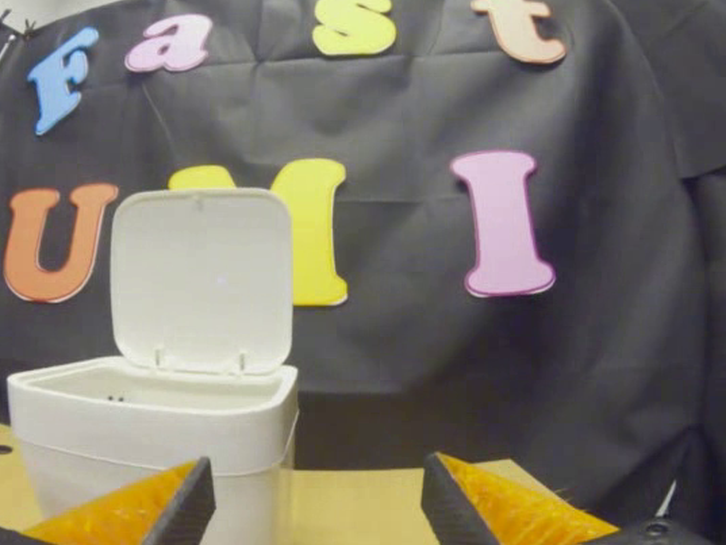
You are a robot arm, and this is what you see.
1. How far is the point at x=645, y=258 located from the point at x=168, y=446?
(A) 68.0 inches (B) 32.9 inches
B
2. How far is the point at x=680, y=235 located from the point at x=195, y=482?
(A) 50.5 inches (B) 36.0 inches
B
3. How far is the point at x=385, y=382 located from the point at x=565, y=409?
(A) 21.4 inches (B) 13.9 inches
B
4. Has the point at x=195, y=482 got more than 7 inches of space between it and the camera?
(A) No (B) Yes
A
